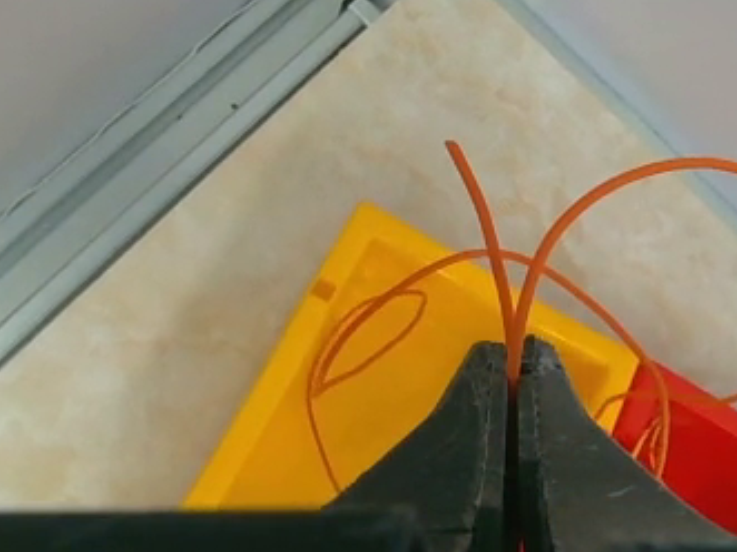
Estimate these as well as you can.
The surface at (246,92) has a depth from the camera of 40cm.
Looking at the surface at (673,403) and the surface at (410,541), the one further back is the surface at (673,403).
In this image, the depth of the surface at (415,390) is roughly 37cm.
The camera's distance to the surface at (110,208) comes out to 38cm.
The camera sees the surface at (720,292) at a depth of 41cm.
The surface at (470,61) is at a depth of 41cm.
